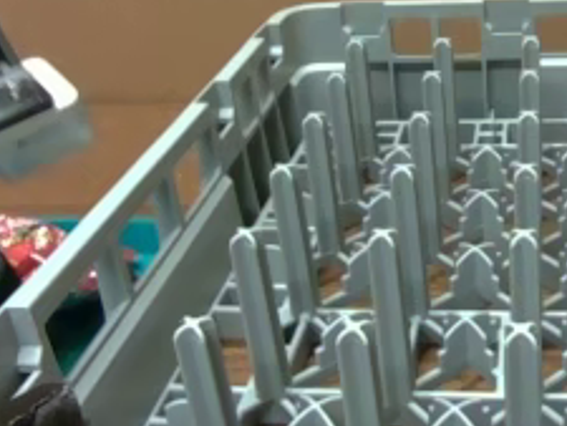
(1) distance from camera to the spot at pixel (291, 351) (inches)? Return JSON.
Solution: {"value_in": 14.8}
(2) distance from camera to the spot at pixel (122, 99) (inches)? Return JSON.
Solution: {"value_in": 28.1}
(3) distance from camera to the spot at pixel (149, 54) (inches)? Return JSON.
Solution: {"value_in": 26.9}
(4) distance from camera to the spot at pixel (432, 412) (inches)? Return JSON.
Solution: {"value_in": 12.8}
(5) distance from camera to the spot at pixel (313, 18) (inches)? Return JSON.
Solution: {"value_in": 21.1}
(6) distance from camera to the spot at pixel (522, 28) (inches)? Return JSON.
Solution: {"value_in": 19.9}
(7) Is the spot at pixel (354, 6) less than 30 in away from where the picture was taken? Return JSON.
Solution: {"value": true}
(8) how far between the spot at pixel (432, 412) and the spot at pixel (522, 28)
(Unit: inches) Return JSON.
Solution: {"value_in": 11.2}
